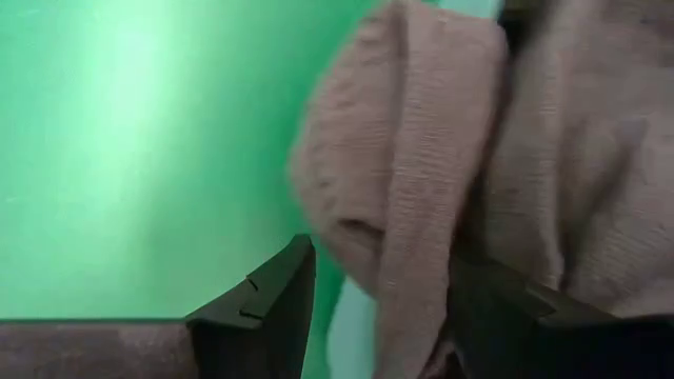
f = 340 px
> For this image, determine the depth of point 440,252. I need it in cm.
Its depth is about 9.3 cm.
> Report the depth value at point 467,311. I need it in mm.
Depth: 80 mm.
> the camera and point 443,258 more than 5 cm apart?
Yes.
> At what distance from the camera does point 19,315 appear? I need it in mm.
Roughly 151 mm.
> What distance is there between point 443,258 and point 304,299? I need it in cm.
It comes to 3.8 cm.
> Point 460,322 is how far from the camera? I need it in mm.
It's about 84 mm away.
